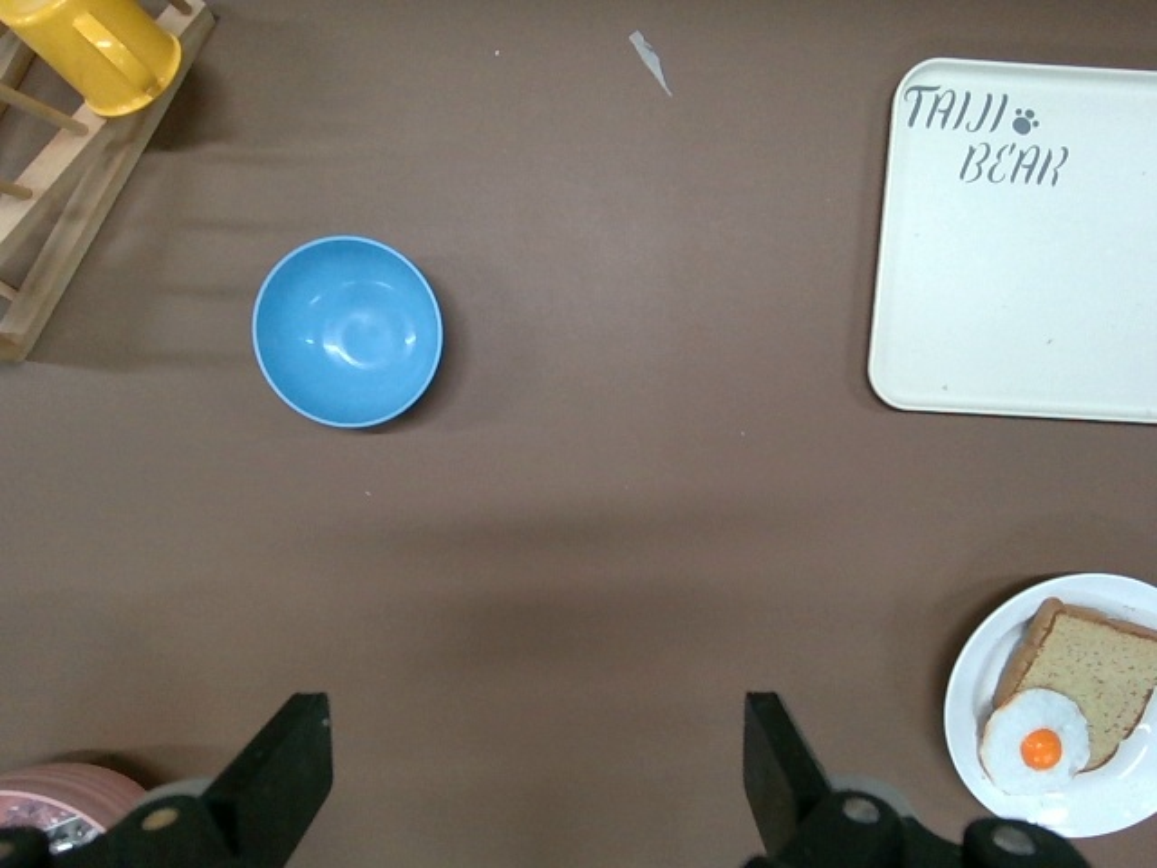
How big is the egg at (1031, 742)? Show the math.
Actual size ≈ 8.1 cm
Opposite edges: (980, 742), (1089, 742)
Size in the image = 1089 − 980 = 109 px
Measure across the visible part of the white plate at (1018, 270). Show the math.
Actual size ≈ 26.7 cm
Opposite edges: (1011, 415), (1030, 65)
Size in the image = √((1030 − 1011)² + (415 − 65)²) = 351 px
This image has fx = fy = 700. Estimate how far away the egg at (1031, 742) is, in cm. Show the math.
Depth = focal length × actual size ÷ size in the image = 700 × 8.1 ÷ 109 = 52.0 cm
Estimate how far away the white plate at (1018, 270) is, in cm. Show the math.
Depth = focal length × actual size ÷ size in the image = 700 × 26.7 ÷ 351 = 53.2 cm
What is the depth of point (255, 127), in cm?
53.0
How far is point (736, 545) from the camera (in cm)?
56.5
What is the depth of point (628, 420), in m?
0.55
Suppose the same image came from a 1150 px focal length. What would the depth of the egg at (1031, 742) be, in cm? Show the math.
Depth = focal length × actual size ÷ size in the image = 1150 × 8.1 ÷ 109 = 85.5 cm
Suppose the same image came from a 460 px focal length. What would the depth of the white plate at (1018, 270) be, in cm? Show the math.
Depth = focal length × actual size ÷ size in the image = 460 × 26.7 ÷ 351 = 35.0 cm
